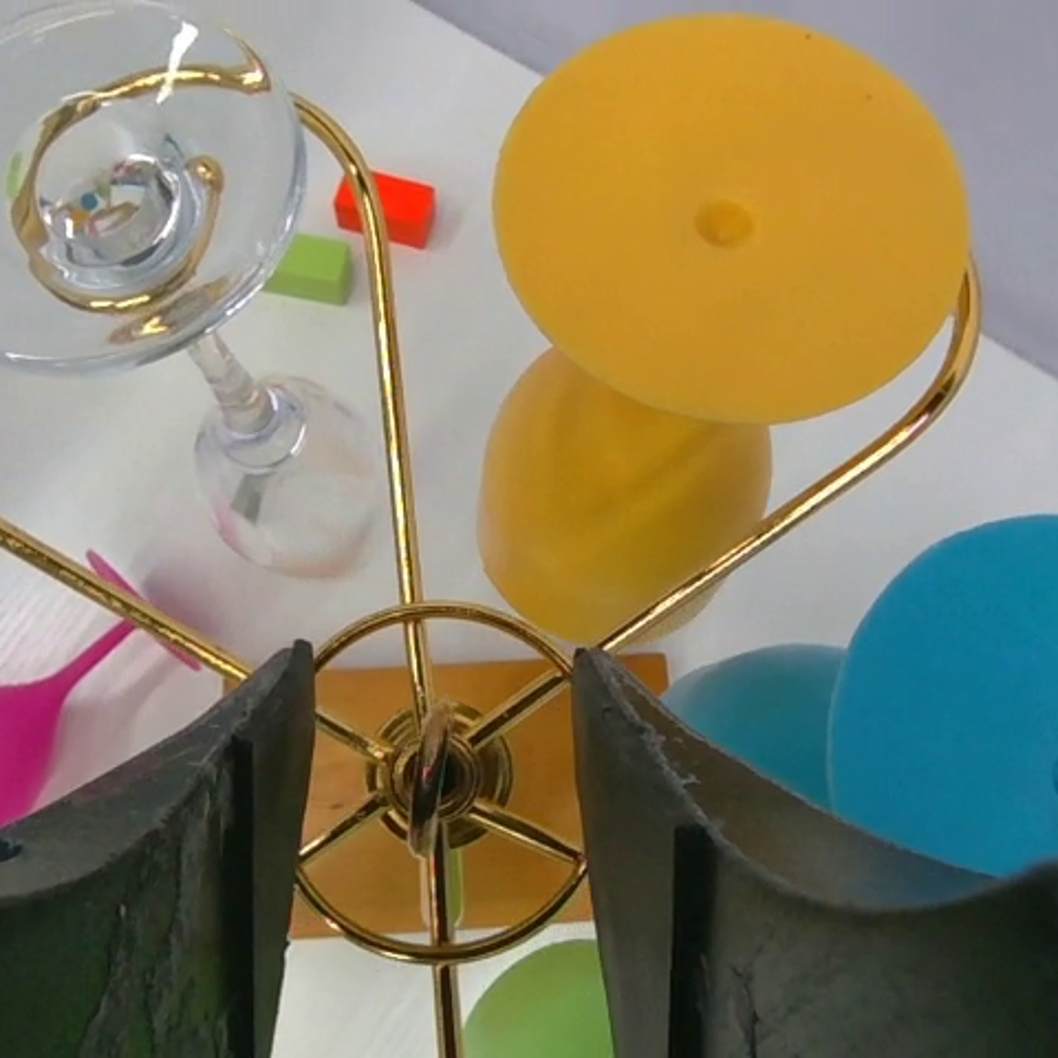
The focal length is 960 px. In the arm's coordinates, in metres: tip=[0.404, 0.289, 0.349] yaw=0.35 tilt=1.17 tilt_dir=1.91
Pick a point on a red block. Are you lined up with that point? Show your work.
Red block: pixel (406, 197)
Where the gripper would land, going straight down: (428, 781)
Offset right in the image ≈ -0.017 m
Offset up in the image ≈ 0.302 m
Image right, in the arm's axes = (cos(yaw), sin(yaw)) = (cos(0.35), sin(0.35)) = (0.939, 0.343)
Image up, in the arm's axes = (-sin(yaw), cos(yaw)) = (-0.343, 0.939)
Move = offset right × image right + offset up × image up = -0.017 × (0.939, 0.343) + 0.302 × (-0.343, 0.939) = (-0.120, 0.278) m
Goal = tip + move = (0.404, 0.289) + (-0.120, 0.278) = (0.284, 0.567) m
Length of the move = √((-0.120)² + 0.278²) = 0.303 m
Lined up (within 0.02 m)? 0.303 ≥ 0.02, so no
